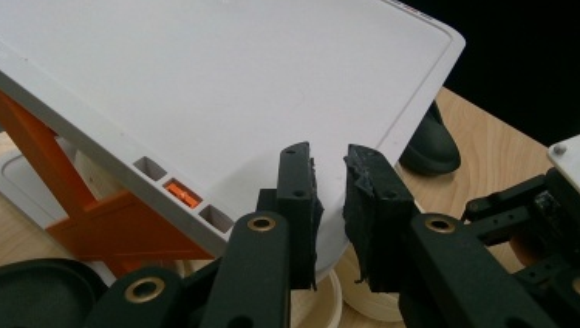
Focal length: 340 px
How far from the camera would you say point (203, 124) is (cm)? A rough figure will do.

13 cm.

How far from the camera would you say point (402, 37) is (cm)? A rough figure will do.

22 cm.

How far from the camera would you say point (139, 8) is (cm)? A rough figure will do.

18 cm.

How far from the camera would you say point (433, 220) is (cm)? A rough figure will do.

7 cm.

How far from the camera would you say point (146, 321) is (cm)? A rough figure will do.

5 cm.

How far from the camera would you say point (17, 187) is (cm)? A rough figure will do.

26 cm.

